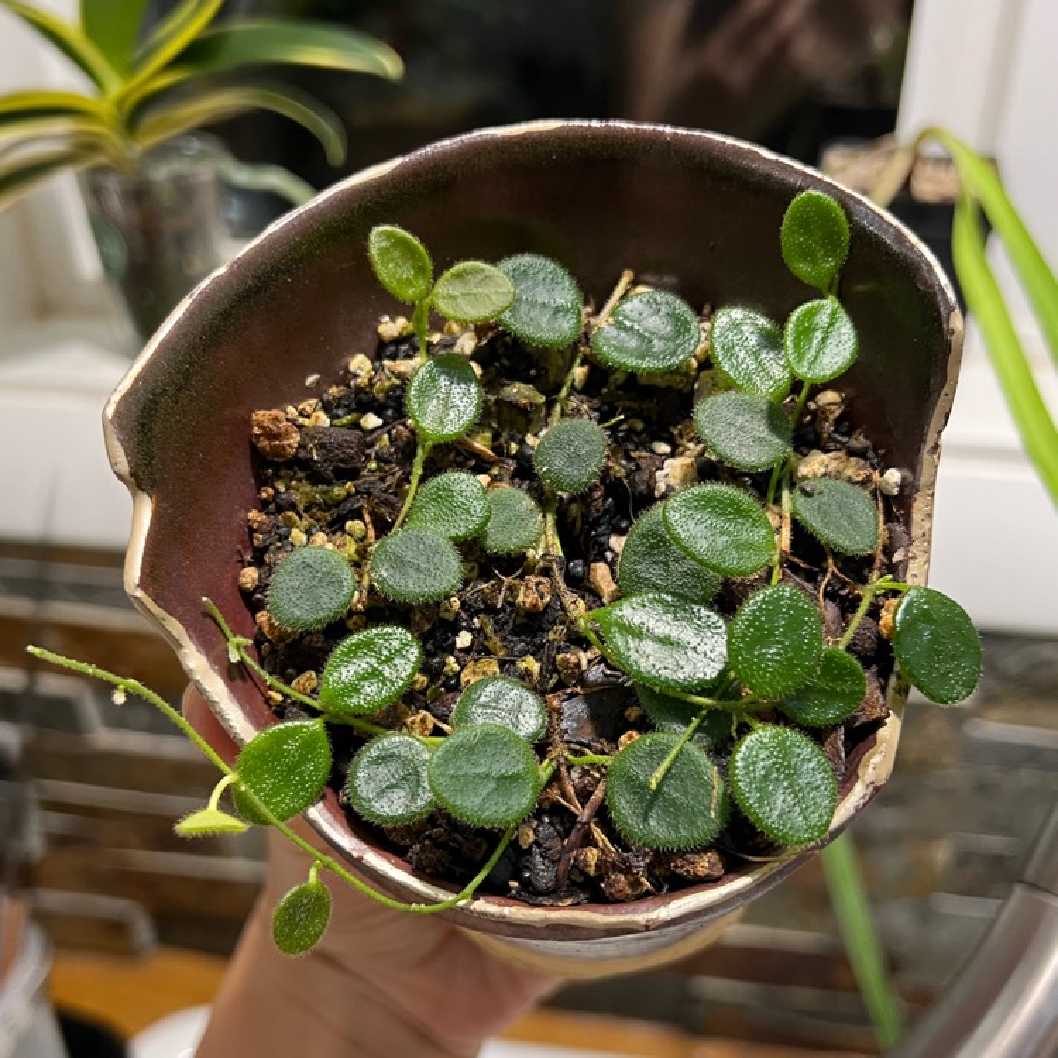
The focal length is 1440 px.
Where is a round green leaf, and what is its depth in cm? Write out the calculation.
Pixel: (665, 641)
Edge pixels: (590, 614), (725, 662)
Size in pixels = sqrt((725 - 590)**2 + (662 - 614)**2) = 143 px
Real size ~ 1.8 cm
Depth = focal length * real size / size in pixels = 1440 * 1.8 / 143 = 18.1 cm
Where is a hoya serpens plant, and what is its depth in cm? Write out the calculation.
Pixel: (658, 594)
Edge pixels: (178, 827), (855, 354)
Size in pixels = sqrt((855 - 178)**2 + (827 - 354)**2) = 826 px
Real size ~ 11.0 cm
Depth = focal length * real size / size in pixels = 1440 * 11.0 / 826 = 19.2 cm
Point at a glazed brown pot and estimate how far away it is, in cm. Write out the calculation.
Pixel: (593, 234)
Edge pixels: (134, 594), (903, 227)
Size in pixels = sqrt((903 - 134)**2 + (594 - 227)**2) = 852 px
Real size ~ 12.2 cm
Depth = focal length * real size / size in pixels = 1440 * 12.2 / 852 = 20.6 cm
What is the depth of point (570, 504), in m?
0.210
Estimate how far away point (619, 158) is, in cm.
21.0
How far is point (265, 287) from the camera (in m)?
0.205
